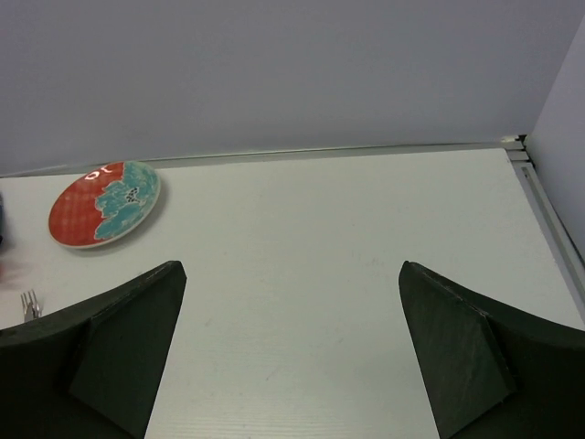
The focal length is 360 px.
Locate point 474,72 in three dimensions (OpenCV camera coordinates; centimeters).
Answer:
(29.8, -23.3, 57.2)

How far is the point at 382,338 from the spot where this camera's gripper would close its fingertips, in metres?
0.351

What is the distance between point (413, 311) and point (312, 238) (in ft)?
1.445

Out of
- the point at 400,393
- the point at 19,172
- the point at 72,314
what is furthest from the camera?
the point at 19,172

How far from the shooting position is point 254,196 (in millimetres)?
650

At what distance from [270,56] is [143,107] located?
26.9cm

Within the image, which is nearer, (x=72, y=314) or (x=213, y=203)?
(x=72, y=314)

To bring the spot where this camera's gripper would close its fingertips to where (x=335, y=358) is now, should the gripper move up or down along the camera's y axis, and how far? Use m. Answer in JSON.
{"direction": "down", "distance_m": 0.154}

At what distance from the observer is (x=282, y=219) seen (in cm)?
60.4

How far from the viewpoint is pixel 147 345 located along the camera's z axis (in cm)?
11.3

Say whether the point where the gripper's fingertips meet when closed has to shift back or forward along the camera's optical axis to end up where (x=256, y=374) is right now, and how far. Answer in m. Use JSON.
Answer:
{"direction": "forward", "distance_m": 0.300}

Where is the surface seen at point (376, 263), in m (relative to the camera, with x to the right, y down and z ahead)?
(0.126, 0.066, 0.524)

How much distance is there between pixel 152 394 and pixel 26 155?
0.899m

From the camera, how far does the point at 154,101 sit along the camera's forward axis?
0.667m

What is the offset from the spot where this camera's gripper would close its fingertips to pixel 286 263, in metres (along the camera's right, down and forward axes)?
(-0.004, 0.048, 0.398)

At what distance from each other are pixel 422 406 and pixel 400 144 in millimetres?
466

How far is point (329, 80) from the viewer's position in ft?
1.990

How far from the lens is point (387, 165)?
650mm

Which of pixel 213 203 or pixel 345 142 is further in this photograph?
pixel 345 142

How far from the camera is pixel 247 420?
1.369ft

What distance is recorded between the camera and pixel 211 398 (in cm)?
43.9

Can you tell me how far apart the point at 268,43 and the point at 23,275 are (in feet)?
1.866

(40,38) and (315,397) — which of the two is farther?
(40,38)

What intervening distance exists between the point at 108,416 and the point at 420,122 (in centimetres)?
67.2

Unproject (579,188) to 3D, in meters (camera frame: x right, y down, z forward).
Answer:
(0.427, -0.043, 0.522)

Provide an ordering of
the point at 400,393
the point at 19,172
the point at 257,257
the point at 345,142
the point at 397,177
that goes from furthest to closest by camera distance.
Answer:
1. the point at 19,172
2. the point at 345,142
3. the point at 397,177
4. the point at 257,257
5. the point at 400,393

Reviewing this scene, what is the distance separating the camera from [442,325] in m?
0.104
